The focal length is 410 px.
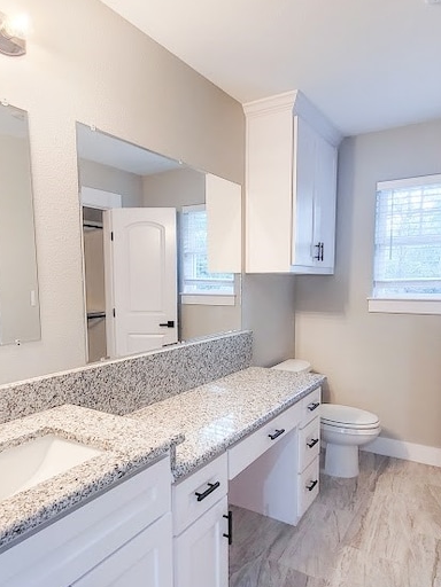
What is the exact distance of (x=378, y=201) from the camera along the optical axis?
2.95 m

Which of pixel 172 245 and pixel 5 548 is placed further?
pixel 172 245

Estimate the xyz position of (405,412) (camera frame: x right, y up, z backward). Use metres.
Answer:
(1.34, -0.87, -2.84)

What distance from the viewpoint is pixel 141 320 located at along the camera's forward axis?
1827 mm

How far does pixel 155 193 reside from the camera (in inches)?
75.1

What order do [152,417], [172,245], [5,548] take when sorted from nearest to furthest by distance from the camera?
[5,548]
[152,417]
[172,245]

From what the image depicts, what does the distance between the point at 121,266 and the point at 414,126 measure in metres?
2.27

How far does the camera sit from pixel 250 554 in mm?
1884

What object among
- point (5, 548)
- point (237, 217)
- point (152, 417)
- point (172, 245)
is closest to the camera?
point (5, 548)

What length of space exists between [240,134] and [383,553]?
7.83ft

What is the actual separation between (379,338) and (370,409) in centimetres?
55

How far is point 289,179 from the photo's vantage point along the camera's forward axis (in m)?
2.37

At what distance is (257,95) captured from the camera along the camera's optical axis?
2.37 m

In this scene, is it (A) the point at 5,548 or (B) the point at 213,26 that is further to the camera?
(B) the point at 213,26

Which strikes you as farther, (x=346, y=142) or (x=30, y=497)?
(x=346, y=142)

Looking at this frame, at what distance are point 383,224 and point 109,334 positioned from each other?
2171 millimetres

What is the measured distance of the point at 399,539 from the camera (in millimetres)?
1974

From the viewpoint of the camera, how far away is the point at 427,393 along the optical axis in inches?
109

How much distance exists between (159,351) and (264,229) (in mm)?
1028

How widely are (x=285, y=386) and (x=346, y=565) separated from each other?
0.87 meters

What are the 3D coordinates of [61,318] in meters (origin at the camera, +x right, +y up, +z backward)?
(-0.57, -0.10, -1.47)

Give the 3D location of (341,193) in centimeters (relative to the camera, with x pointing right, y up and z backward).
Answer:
(91, 74, -307)

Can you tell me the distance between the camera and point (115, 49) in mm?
1678
